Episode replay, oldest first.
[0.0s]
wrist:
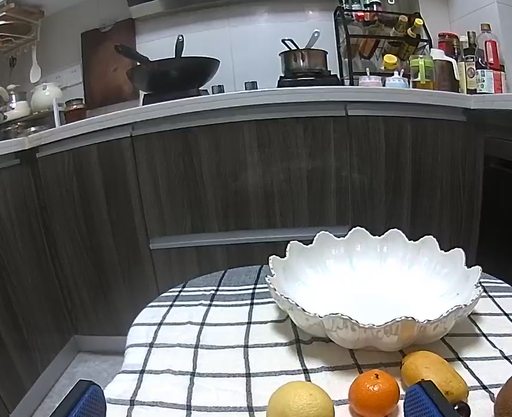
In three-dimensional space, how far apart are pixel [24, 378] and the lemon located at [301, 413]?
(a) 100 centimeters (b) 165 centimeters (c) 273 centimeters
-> a
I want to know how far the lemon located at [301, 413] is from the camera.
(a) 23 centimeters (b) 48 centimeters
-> a
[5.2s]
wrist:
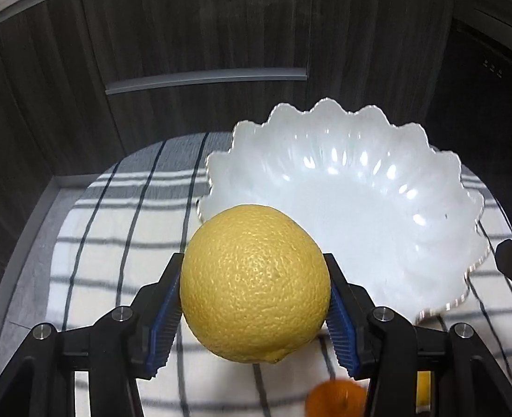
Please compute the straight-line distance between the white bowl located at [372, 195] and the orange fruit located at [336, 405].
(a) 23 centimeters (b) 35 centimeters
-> a
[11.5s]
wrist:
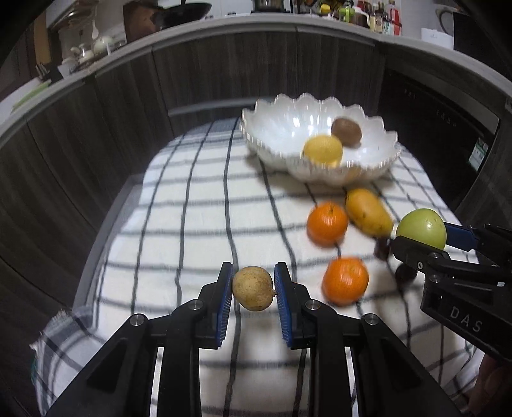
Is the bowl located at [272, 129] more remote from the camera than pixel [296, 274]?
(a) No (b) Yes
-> b
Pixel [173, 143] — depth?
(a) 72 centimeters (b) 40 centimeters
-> b
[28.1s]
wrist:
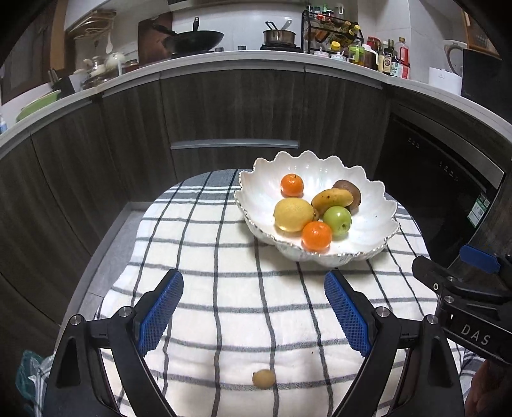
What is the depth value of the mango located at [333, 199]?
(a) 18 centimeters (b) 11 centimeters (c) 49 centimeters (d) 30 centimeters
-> d
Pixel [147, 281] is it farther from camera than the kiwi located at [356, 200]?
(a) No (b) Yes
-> a
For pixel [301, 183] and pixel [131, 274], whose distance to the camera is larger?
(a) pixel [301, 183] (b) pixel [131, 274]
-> a
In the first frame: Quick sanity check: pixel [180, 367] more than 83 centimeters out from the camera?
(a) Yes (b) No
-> b
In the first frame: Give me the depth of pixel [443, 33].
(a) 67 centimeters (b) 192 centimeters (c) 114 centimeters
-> c
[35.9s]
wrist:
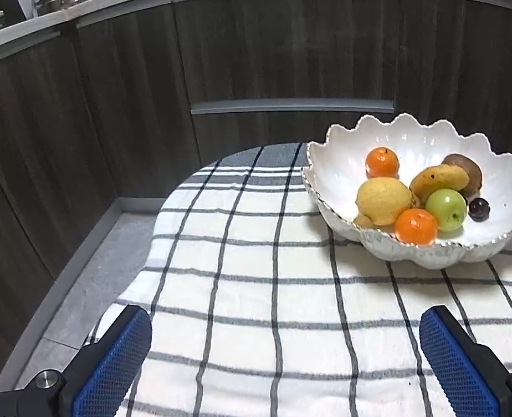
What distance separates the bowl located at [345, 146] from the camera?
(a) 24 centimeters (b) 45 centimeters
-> b
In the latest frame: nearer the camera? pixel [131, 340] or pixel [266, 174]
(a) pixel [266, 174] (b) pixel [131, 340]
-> b
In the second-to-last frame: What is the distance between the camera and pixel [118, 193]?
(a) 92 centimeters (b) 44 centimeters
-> a
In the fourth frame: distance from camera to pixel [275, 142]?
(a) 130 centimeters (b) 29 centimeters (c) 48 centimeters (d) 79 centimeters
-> d
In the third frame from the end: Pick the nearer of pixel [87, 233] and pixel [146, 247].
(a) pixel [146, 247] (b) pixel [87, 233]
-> a
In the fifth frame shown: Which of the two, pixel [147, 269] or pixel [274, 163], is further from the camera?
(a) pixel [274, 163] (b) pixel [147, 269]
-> a
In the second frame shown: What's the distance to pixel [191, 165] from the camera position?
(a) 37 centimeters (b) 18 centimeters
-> a
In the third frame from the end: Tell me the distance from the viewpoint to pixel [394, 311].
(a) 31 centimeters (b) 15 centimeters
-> b
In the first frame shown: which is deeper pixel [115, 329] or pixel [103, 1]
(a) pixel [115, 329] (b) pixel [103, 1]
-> b
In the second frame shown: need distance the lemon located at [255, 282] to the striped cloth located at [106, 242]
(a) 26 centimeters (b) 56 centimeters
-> a
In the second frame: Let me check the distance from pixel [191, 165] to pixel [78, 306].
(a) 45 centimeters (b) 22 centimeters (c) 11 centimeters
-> b
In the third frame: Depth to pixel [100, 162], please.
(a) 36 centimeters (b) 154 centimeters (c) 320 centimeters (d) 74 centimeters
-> d
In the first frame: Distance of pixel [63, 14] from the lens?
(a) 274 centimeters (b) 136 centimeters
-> b
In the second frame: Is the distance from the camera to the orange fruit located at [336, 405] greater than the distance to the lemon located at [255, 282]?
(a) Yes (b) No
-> a
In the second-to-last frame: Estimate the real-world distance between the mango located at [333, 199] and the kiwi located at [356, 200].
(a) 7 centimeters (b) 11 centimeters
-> a
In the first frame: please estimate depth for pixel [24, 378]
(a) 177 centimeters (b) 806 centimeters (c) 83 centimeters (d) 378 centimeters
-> c
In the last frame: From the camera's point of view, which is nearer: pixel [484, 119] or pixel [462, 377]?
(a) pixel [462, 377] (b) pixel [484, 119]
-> a
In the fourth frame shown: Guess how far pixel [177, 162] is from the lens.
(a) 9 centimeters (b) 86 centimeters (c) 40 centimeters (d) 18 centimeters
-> b
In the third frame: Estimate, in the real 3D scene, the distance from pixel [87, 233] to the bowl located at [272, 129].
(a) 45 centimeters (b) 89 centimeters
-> b
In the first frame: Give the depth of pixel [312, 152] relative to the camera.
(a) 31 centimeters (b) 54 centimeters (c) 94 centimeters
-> c
